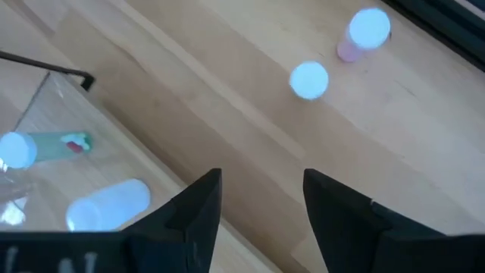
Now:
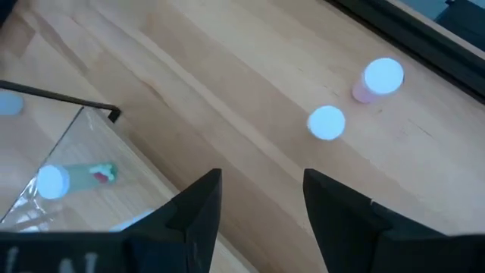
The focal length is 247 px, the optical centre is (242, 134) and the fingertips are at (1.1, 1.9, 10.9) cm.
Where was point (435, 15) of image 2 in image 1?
out of view
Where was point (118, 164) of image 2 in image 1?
[93, 133]
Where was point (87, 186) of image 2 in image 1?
[59, 155]
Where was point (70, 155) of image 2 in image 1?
[37, 123]
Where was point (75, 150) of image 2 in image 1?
[43, 118]
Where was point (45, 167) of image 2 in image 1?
[8, 134]
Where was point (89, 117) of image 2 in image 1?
[57, 84]
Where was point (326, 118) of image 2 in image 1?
[309, 76]
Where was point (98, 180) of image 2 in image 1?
[72, 149]
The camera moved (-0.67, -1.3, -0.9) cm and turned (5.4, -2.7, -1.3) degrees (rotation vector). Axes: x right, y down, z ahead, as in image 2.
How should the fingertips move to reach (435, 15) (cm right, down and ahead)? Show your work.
Same point in image 1: out of view, so can't triangulate
Depth ≈ 21.1 cm
Right of the camera ≈ 16.8 cm
Down from the camera ≈ -10.3 cm
From the fingertips = (right, down, depth) - fingertips = (16.8, -10.3, 21.1) - (1.1, 1.9, 10.9) = (15.7, -12.2, 10.2) cm
Between the fingers? no
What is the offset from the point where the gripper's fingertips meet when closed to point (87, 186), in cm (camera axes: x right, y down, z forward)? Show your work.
Same point in image 1: (59, 155)
Lens distortion: small, but there's too little parallax to triangulate reliably
Depth ≈ 22.1 cm
Right of the camera ≈ -14.1 cm
Down from the camera ≈ 4.7 cm
From the fingertips = (right, down, depth) - fingertips = (-14.1, 4.7, 22.1) - (1.1, 1.9, 10.9) = (-15.2, 2.8, 11.2) cm
Between the fingers? no
